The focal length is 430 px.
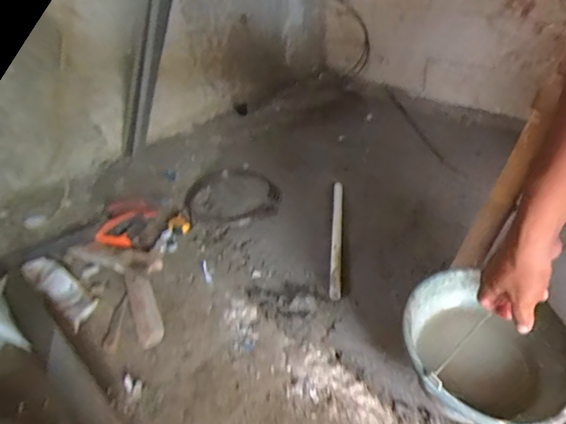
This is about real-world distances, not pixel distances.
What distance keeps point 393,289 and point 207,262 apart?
1.570ft

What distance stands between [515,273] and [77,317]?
931 millimetres

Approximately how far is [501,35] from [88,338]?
1.611m

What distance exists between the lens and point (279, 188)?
1395mm

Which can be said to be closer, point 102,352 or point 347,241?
point 102,352

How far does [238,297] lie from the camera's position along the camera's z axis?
1.045m

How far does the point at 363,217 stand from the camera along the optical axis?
4.074ft

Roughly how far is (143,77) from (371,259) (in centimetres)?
75.8

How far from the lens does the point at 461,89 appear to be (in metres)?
1.706

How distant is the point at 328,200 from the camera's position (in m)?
1.333

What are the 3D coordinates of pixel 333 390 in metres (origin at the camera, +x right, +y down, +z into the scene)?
(0.099, 0.352, 0.844)

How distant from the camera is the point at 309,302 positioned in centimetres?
98.3

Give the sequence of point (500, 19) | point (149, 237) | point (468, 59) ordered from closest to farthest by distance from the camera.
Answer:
1. point (149, 237)
2. point (500, 19)
3. point (468, 59)

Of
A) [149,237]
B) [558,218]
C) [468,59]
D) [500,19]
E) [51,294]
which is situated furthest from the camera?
[468,59]

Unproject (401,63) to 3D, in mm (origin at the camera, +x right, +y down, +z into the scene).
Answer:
(501, -631, 1817)

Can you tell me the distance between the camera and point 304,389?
85.0cm

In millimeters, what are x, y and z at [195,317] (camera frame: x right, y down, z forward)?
(-204, 247, 1001)

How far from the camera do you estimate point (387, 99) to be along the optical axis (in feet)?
5.869

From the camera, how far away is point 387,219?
1.226 metres

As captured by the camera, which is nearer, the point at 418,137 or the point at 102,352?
the point at 102,352

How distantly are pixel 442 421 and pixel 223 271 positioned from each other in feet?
1.974

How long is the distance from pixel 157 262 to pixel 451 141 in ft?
3.790

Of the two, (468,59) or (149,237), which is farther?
(468,59)
